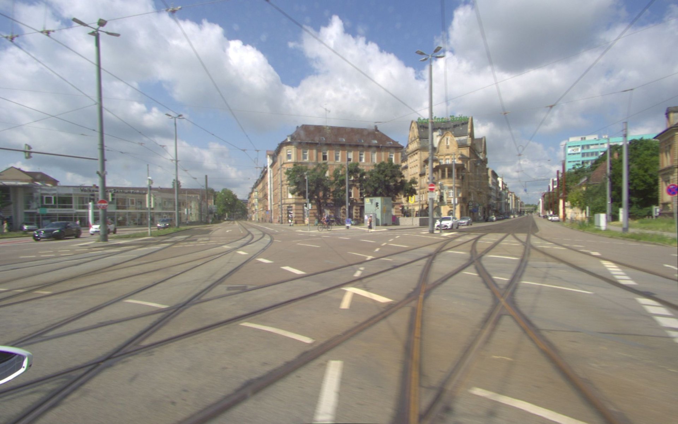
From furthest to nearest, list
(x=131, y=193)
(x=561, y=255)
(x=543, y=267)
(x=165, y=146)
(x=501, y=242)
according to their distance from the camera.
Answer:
(x=131, y=193), (x=165, y=146), (x=501, y=242), (x=561, y=255), (x=543, y=267)

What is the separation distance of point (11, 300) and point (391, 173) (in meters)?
57.7

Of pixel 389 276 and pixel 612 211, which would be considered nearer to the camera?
pixel 389 276

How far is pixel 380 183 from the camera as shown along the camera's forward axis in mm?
61556

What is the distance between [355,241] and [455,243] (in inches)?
208

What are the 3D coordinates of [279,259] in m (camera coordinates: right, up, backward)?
(-2.08, -1.37, -12.04)

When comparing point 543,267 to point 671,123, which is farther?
point 671,123

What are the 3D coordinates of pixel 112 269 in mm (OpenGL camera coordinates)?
(-6747, -1458, -10297)

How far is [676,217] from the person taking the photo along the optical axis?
39912 millimetres

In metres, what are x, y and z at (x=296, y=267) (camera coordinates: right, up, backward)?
(-1.26, -1.38, -10.10)

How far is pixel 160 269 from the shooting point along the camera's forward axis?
10.2 m

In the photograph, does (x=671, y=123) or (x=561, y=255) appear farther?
(x=671, y=123)

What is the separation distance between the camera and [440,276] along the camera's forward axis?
8.42 meters

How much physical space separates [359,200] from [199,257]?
58873mm

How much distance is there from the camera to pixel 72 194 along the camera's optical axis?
62261 mm

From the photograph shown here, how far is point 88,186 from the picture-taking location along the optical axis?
207 feet

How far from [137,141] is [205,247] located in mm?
8122

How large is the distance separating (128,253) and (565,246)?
20.0m

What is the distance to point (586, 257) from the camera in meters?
11.9

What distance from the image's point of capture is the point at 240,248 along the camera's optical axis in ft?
54.6

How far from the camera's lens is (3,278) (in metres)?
9.00

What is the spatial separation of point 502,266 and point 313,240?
12.6m

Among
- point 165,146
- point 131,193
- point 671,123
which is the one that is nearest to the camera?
point 165,146
